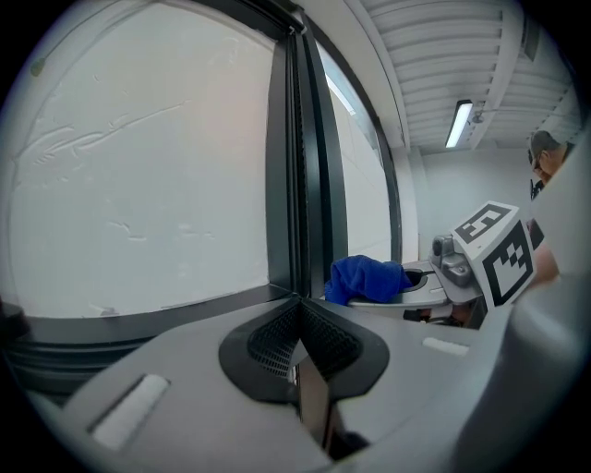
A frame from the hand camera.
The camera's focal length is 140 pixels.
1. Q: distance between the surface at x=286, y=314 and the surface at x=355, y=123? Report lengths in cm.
114.4 centimetres
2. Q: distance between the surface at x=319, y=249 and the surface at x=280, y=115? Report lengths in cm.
24.9 centimetres
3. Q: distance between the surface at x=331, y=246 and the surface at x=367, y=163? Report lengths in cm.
90.4 centimetres
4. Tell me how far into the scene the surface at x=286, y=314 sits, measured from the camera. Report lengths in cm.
8.5 centimetres
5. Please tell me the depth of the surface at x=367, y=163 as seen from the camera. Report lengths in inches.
32.9 inches
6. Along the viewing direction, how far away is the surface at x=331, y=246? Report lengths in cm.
20.8 centimetres
